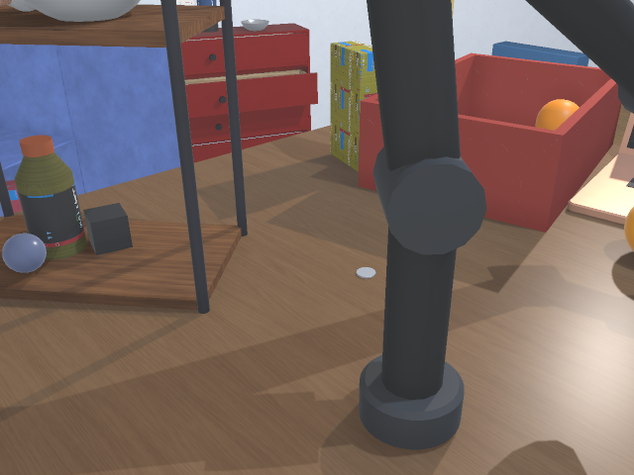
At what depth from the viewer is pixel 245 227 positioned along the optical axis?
72.8 centimetres

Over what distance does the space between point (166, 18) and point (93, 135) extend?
1299 millimetres

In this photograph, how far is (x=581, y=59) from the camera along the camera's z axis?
242.1 cm

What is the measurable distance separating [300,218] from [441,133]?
1.443 ft

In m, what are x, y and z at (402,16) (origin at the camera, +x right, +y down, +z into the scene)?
(0.044, -0.112, 0.314)

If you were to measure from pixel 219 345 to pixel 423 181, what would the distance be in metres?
0.278

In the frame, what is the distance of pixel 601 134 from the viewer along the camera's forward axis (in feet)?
2.916

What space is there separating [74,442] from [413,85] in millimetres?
340

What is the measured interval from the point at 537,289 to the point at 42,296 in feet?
1.602

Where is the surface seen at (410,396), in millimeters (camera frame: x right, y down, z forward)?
(65, 110, 430)

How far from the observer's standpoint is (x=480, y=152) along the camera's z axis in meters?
0.739

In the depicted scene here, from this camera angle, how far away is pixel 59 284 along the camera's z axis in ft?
2.033

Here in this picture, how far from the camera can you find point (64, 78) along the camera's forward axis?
163.9cm

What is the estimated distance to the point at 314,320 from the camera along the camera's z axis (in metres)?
0.578

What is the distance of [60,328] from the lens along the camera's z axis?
57.4 centimetres

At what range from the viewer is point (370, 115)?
80.6 cm

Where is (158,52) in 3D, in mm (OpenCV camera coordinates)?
(-363, -423, 1436)
